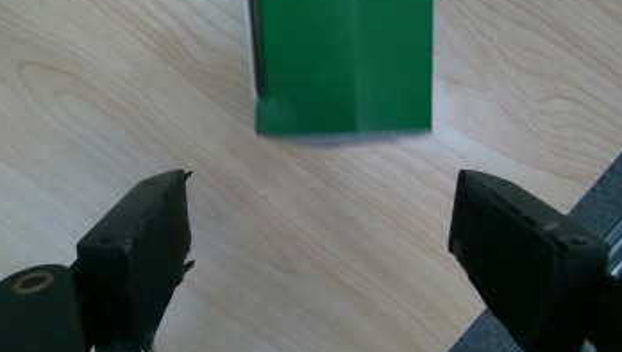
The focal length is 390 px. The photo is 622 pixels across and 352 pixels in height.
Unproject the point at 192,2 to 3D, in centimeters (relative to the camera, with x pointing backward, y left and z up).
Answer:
(-18.3, 5.8, 8.4)

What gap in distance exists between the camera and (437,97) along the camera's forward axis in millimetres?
203

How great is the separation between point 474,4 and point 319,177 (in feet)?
0.38

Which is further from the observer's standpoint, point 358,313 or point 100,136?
point 358,313

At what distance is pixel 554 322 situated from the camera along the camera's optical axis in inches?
2.78

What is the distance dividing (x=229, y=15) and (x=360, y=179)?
10.5 centimetres

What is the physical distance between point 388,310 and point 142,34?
0.20 m

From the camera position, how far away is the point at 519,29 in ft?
0.66

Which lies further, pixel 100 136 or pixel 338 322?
pixel 338 322

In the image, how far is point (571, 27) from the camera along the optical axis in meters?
0.20

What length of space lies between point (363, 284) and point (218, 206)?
9.0 centimetres

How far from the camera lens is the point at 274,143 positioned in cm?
19.9

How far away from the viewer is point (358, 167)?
0.20 m

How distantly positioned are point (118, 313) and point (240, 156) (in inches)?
5.35

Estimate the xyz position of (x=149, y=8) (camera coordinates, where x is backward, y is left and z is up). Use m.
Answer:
(-0.182, 0.078, 0.081)

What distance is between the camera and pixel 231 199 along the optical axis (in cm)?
20.1

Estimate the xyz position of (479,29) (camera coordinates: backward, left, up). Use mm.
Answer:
(-199, -85, 74)

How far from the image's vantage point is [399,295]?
0.22 metres

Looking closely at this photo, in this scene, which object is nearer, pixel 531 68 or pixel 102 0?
pixel 102 0

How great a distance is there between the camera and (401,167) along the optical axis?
0.21 metres

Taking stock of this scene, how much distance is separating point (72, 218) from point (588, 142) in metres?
0.28
